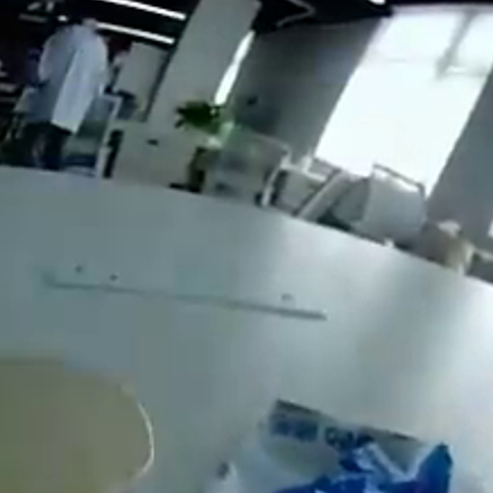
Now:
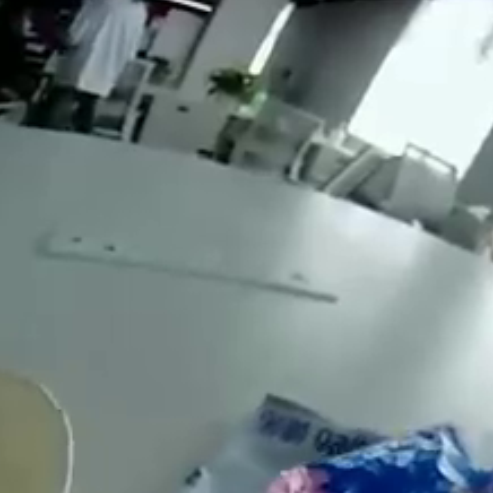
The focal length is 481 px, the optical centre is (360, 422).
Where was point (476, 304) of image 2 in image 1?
[456, 314]
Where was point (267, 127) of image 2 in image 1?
[237, 156]
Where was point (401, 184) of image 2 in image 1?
[371, 205]
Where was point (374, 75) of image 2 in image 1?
[337, 99]
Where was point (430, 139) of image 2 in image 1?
[396, 159]
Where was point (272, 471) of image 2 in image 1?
[288, 466]
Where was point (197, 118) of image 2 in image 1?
[167, 151]
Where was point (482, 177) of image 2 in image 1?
[450, 193]
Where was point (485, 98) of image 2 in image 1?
[447, 115]
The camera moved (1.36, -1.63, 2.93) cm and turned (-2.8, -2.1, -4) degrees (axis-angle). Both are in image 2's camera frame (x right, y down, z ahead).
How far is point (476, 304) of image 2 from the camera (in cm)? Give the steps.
In image 1: (456, 314)
Lens distortion: too large to triangulate
Depth ≈ 76.8 cm
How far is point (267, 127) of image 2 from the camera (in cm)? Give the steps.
In image 1: (237, 156)
Lens distortion: too large to triangulate
Depth ≈ 265.9 cm
